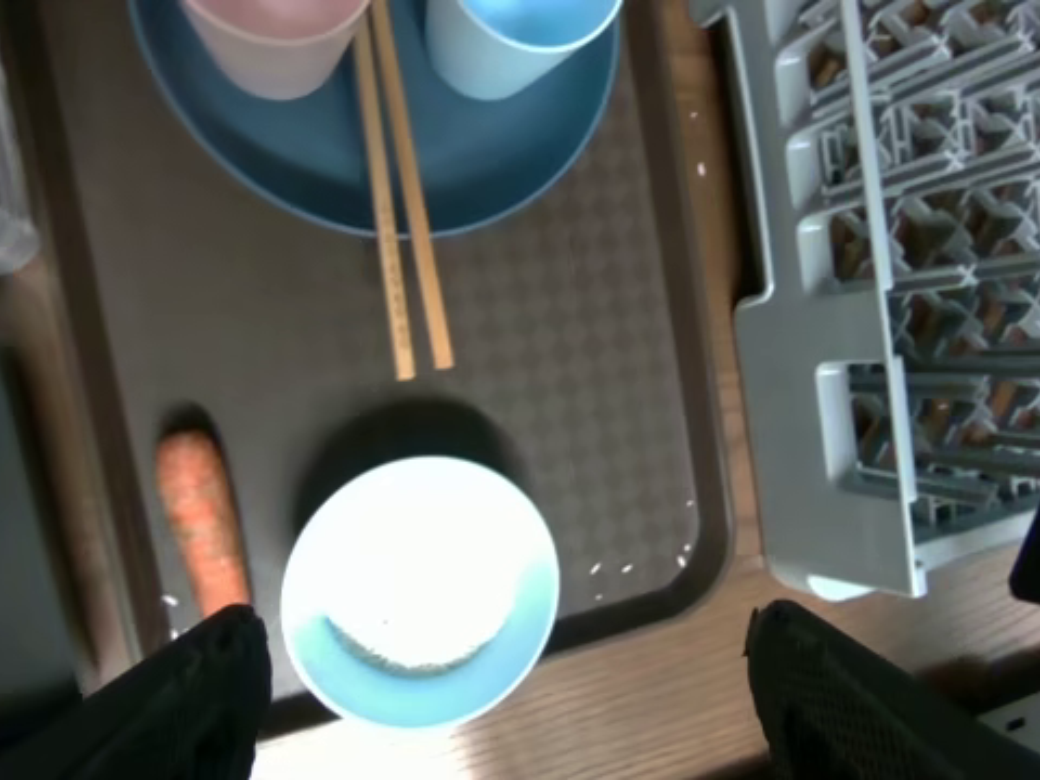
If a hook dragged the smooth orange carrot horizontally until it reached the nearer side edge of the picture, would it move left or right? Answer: Left.
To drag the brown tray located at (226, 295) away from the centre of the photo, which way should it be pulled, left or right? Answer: Left.
